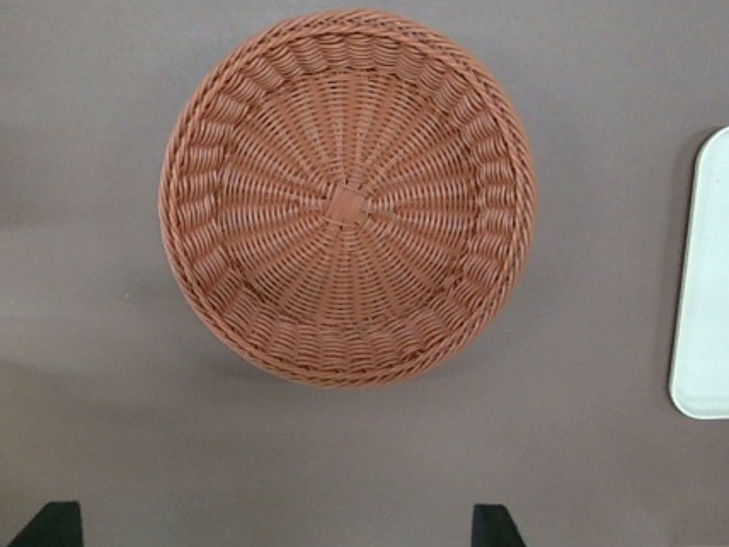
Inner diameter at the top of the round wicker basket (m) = 0.27
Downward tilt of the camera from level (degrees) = 78
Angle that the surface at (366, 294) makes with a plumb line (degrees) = 90
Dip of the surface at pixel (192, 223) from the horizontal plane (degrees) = 55
